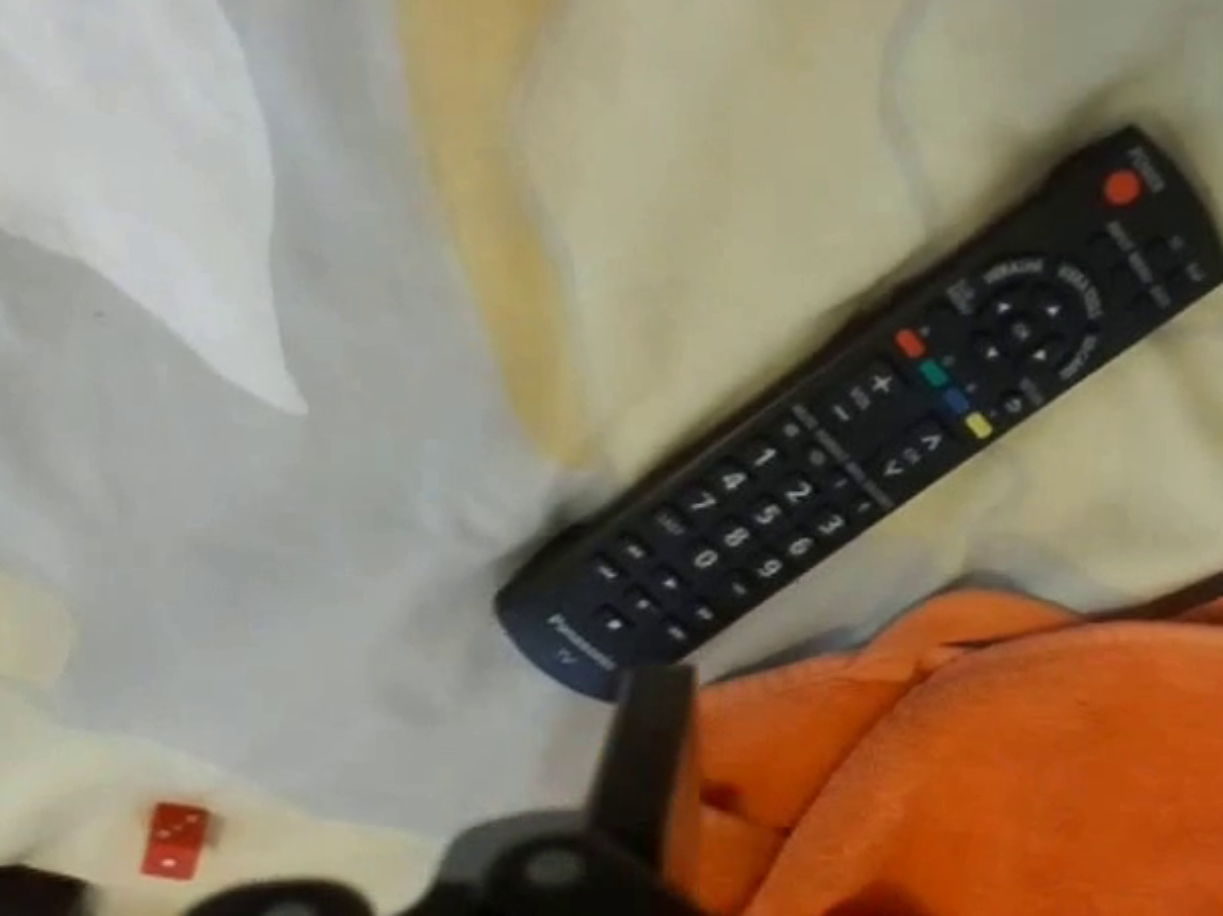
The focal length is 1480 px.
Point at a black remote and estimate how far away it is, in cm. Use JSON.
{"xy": [1088, 265], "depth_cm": 36.6}
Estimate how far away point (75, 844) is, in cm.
44.8
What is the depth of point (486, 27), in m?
0.344
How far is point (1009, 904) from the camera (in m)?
0.441
